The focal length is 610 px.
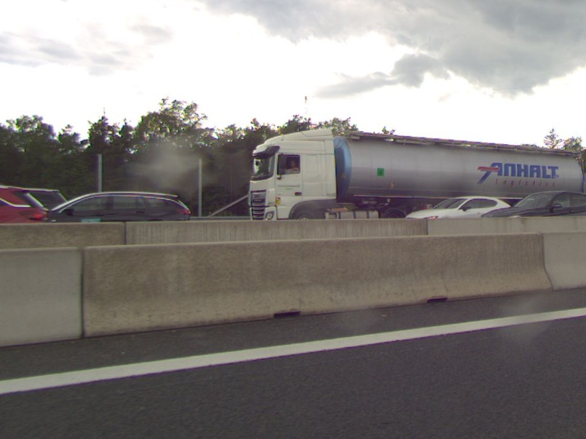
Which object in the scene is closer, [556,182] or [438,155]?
[438,155]

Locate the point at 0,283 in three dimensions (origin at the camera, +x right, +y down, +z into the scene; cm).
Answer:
(-255, 53, 589)

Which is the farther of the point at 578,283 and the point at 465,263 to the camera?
the point at 578,283

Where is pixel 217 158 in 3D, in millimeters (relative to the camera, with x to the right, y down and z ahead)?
(-8042, -6532, 68079)

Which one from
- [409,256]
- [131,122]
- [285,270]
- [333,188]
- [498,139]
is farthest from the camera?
[131,122]

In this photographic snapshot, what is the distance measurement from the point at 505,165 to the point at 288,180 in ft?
33.8

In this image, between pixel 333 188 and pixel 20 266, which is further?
pixel 333 188

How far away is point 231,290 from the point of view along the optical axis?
667 centimetres

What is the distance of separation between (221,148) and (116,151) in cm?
1212

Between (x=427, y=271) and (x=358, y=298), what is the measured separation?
108 cm

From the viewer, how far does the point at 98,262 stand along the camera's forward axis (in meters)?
6.24

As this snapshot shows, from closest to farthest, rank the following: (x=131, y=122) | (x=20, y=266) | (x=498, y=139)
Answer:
(x=20, y=266), (x=498, y=139), (x=131, y=122)

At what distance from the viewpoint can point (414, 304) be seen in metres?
7.33

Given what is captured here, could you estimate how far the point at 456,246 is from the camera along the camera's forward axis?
7.85m

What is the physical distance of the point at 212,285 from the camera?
6.65 metres

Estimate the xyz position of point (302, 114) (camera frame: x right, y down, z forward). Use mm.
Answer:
(1252, -11889, 71409)

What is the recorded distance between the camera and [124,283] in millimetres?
6284

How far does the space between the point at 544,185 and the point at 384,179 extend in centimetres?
848

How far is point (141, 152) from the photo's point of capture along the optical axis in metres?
67.7

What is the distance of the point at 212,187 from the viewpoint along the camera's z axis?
225 ft

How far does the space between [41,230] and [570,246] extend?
8.09 m

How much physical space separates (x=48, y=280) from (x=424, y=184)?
2000 cm

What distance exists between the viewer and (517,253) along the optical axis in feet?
26.9
